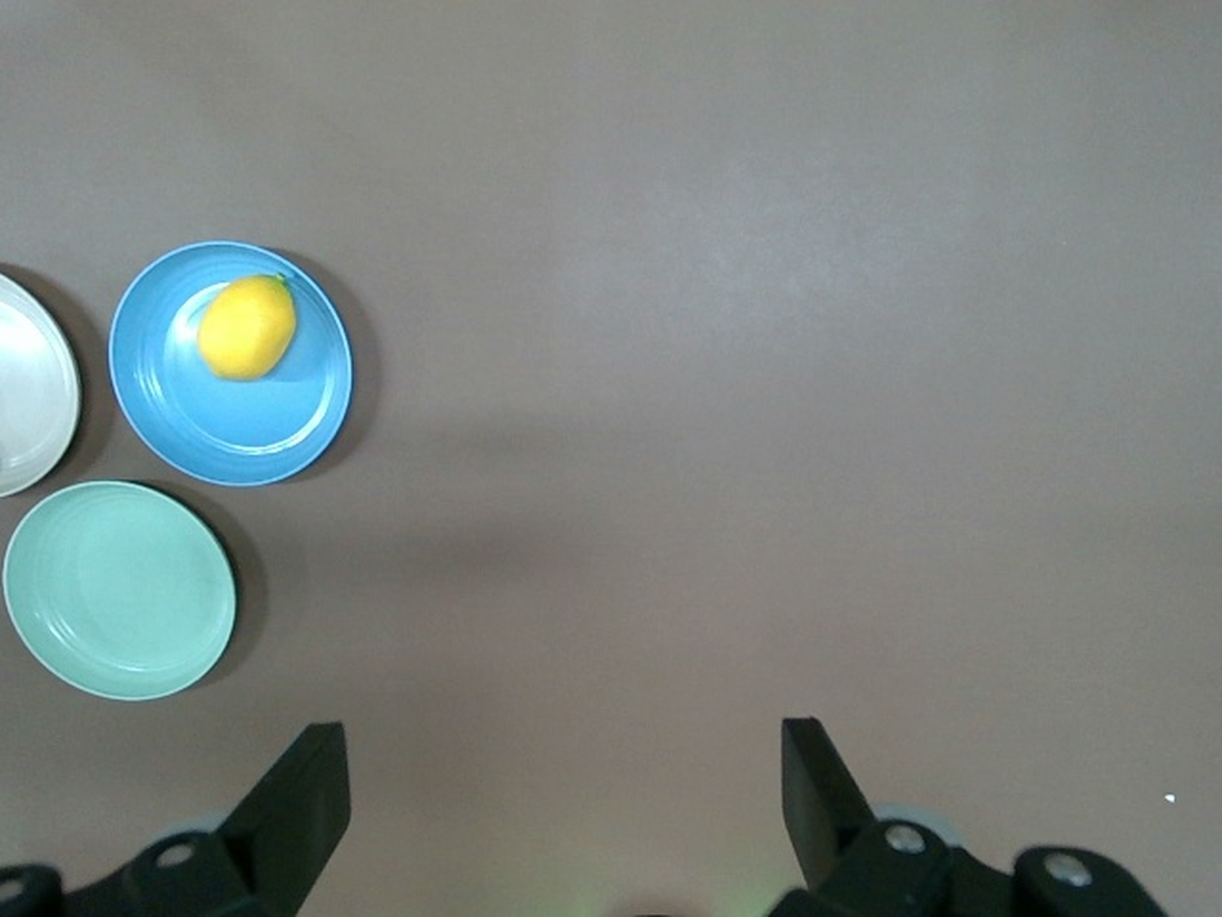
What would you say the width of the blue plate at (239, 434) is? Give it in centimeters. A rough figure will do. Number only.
20

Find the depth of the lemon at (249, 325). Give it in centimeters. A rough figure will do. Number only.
57

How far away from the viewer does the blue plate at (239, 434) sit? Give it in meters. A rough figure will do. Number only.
0.63

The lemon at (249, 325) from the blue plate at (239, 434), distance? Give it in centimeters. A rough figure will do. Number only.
11

